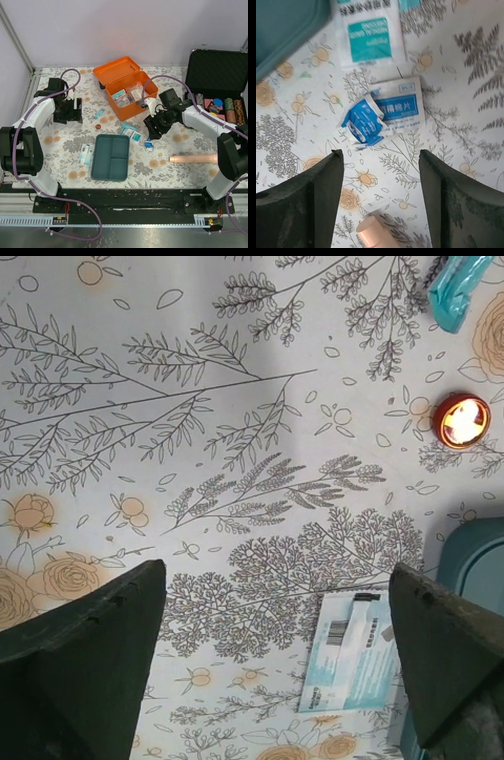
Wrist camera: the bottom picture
How do the table cover at pixel <148, 414> and the spot at pixel <388, 677> compare, which is closer to the camera? Reply in plain English. Answer: Between the table cover at pixel <148, 414> and the spot at pixel <388, 677>, the lens is nearest to the table cover at pixel <148, 414>.
Next: the spot at pixel <190, 364> or the spot at pixel <194, 601>, which is closer to the camera? Reply in plain English. Answer: Depth-wise, of the spot at pixel <190, 364> and the spot at pixel <194, 601>, the nearer is the spot at pixel <190, 364>.
How much farther away does the spot at pixel <263, 675> sit than the spot at pixel <3, 372>? Reply in plain English. Answer: The depth of the spot at pixel <263, 675> exceeds that of the spot at pixel <3, 372> by 9.2 centimetres.
Give me the range from the camera to the spot at pixel <435, 334>. Reply in plain English. Answer: The scene depth at the spot at pixel <435, 334> is 19.2 centimetres.
depth of the spot at pixel <353, 666>
Reply in plain English. Answer: The distance from the camera to the spot at pixel <353, 666> comes out to 27.6 centimetres.
what's the real distance the spot at pixel <194, 601> to the table cover at pixel <148, 414>
Reply in plain English. Answer: The estimated distance from the table cover at pixel <148, 414> to the spot at pixel <194, 601> is 10.4 centimetres.
